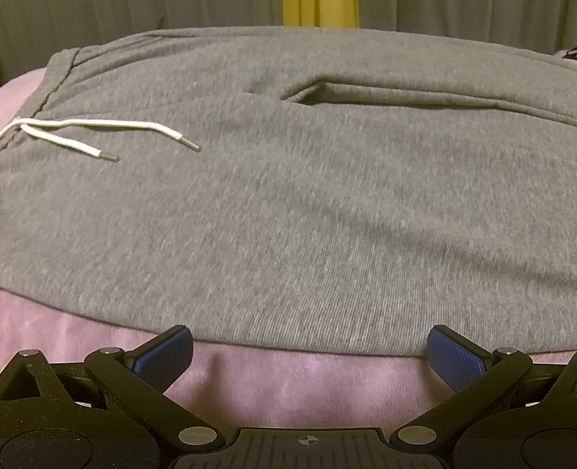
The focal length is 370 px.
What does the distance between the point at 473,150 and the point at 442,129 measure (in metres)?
0.04

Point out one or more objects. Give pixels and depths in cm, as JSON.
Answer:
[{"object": "bed", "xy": [7, 317], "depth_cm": 18.7}]

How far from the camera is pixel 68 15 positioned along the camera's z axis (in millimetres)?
947

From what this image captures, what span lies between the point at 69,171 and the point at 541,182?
0.39m

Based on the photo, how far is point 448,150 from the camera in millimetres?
265

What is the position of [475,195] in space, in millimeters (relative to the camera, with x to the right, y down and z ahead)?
(129, -27, 233)

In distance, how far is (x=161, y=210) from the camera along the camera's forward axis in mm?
235

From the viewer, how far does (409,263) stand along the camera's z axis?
0.20m

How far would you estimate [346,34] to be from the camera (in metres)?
0.45

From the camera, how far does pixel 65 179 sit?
27.4 cm

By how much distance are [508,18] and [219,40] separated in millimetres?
1039

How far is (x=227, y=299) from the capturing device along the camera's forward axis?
0.19m

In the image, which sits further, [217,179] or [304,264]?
[217,179]

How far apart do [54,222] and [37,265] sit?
0.133ft

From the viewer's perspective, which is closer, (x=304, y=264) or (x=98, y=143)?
(x=304, y=264)

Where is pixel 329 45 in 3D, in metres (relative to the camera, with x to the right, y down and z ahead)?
(0.047, -0.224, 0.399)

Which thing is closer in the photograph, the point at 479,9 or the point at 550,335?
the point at 550,335

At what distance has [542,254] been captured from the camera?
195mm
